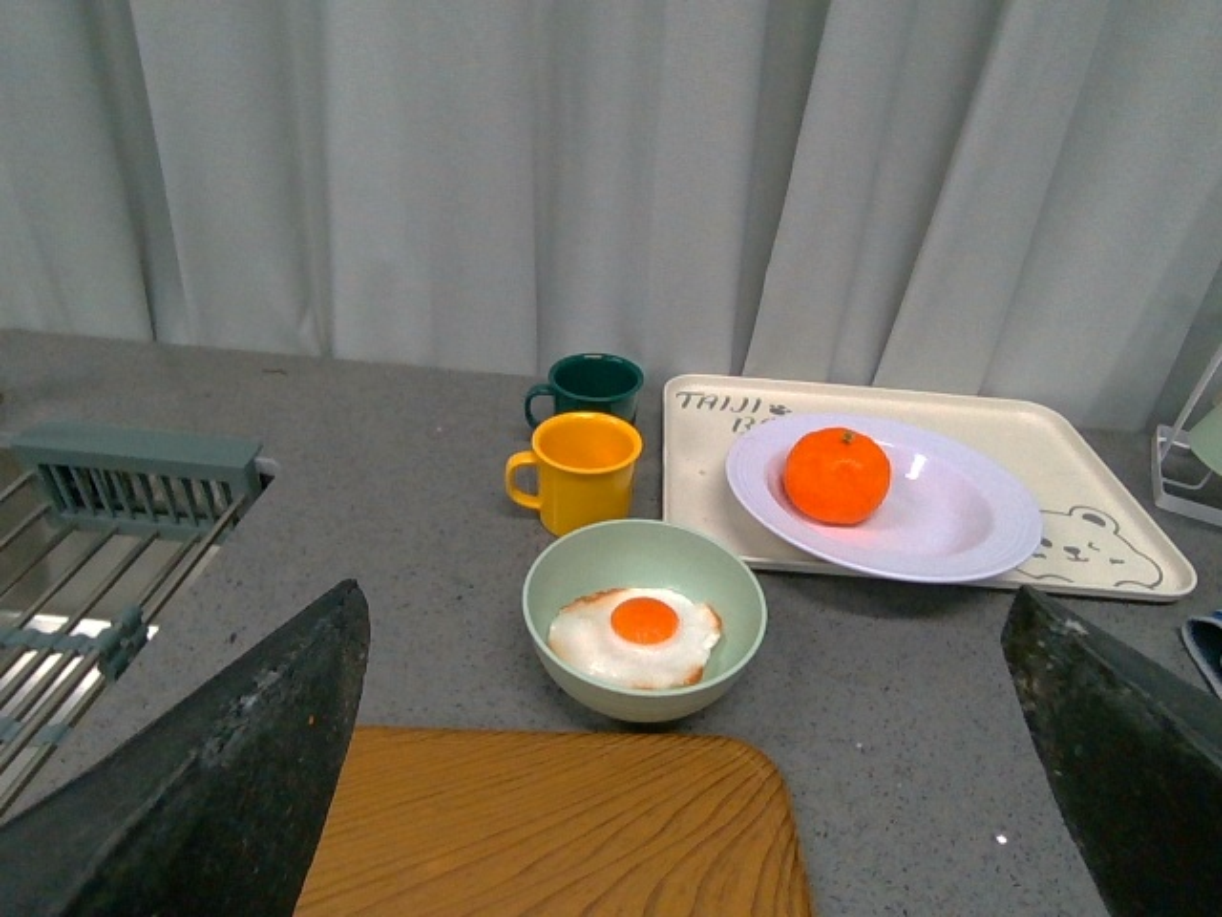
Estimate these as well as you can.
Give me the width of the orange at x=837, y=472, please.
=> 2.9 inches
Length of the straight line joining the dark green mug at x=604, y=383 and the pale green bowl at x=625, y=553?
=> 8.1 inches
Between the yellow mug at x=583, y=453 and the plate at x=957, y=520, what's the distance?
=> 11.6 inches
Estimate the distance from the camera to the yellow mug at x=583, y=453.
=> 22.1 inches
Which is nearer to the camera, would you say: the orange at x=837, y=472 or the brown wood-grained board at x=451, y=822?
=> the brown wood-grained board
